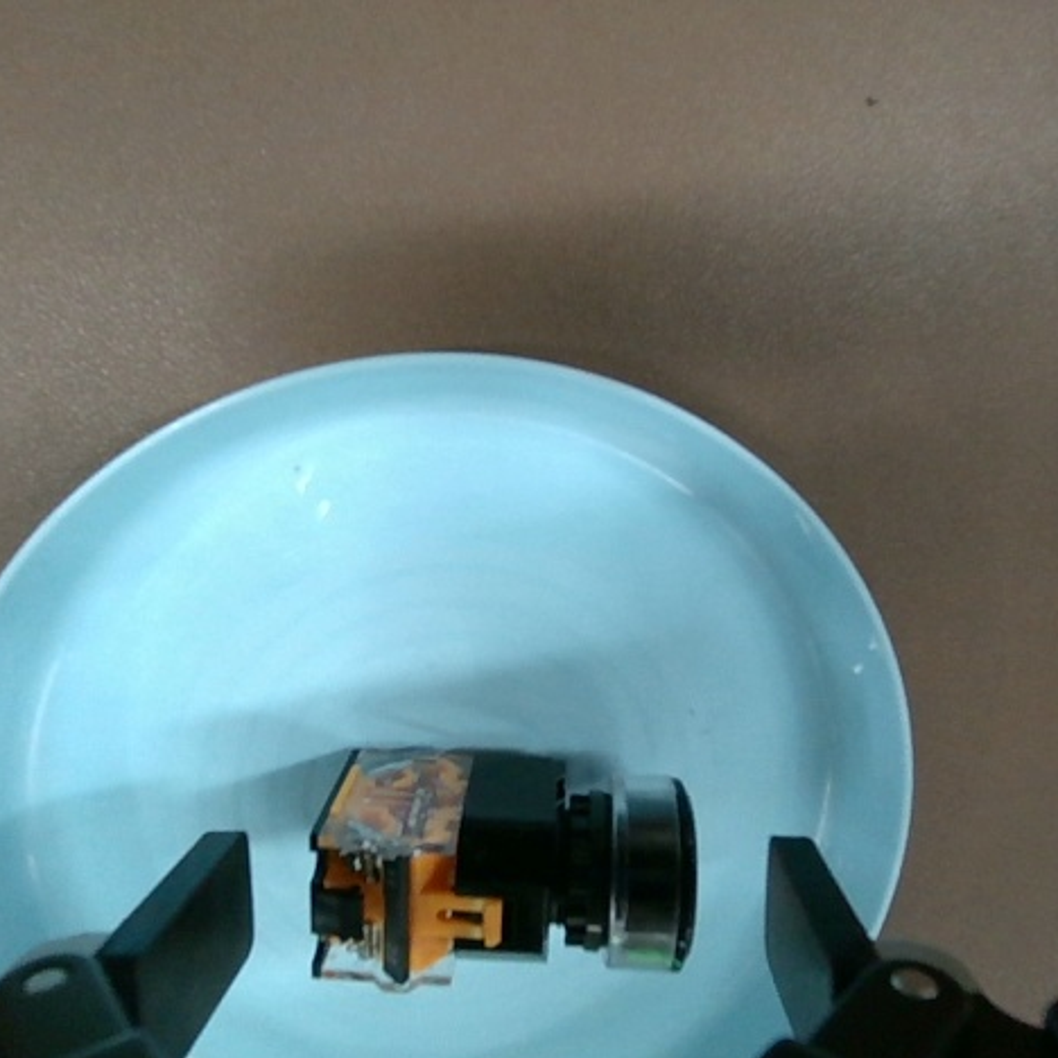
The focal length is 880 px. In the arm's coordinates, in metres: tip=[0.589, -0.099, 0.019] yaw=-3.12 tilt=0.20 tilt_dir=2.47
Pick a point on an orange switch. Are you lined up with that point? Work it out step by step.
Orange switch: pixel (503, 866)
Going straight down, the gripper lands at: (508, 883)
Offset right in the image ≈ -0.002 m
Offset up in the image ≈ 0.011 m
Image right, in the arm's axes = (cos(yaw), sin(yaw)) = (cos(-3.12), sin(-3.12)) = (-1.000, -0.022)
Image up, in the arm's axes = (-sin(yaw), cos(yaw)) = (0.022, -1.000)
Move = offset right × image right + offset up × image up = -0.002 × (-1.000, -0.022) + 0.011 × (0.022, -1.000) = (0.002, -0.011) m
Target = tip + move = (0.589, -0.099) + (0.002, -0.011) = (0.591, -0.110) m
Length of the move = √(0.002² + (-0.011)²) = 0.011 m
Lined up (within 0.02 m)? 0.011 < 0.02, so yes
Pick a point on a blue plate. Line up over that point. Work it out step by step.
Blue plate: pixel (129, 611)
Going straight down, the gripper lands at: (508, 883)
Offset right in the image ≈ -0.067 m
Offset up in the image ≈ 0.051 m
Image right, in the arm's axes = (cos(yaw), sin(yaw)) = (cos(-3.12), sin(-3.12)) = (-1.000, -0.022)
Image up, in the arm's axes = (-sin(yaw), cos(yaw)) = (0.022, -1.000)
Move = offset right × image right + offset up × image up = -0.067 × (-1.000, -0.022) + 0.051 × (0.022, -1.000) = (0.068, -0.050) m
Target = tip + move = (0.589, -0.099) + (0.068, -0.050) = (0.657, -0.149) m
Length of the move = √(0.068² + (-0.050)²) = 0.084 m
Lined up to begin with (within 0.02 m)? 0.084 ≥ 0.02, so no
